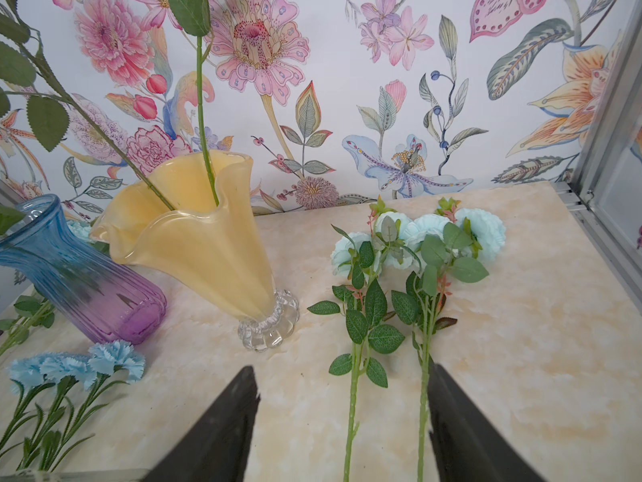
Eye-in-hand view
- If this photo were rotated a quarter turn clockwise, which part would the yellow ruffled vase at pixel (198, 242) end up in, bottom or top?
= top
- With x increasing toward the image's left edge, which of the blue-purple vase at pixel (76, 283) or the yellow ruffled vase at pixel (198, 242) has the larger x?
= the blue-purple vase
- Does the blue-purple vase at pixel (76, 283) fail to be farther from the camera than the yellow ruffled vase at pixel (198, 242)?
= no
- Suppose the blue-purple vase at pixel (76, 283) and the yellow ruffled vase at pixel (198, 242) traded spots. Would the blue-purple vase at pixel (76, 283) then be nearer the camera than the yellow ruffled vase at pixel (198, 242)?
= yes
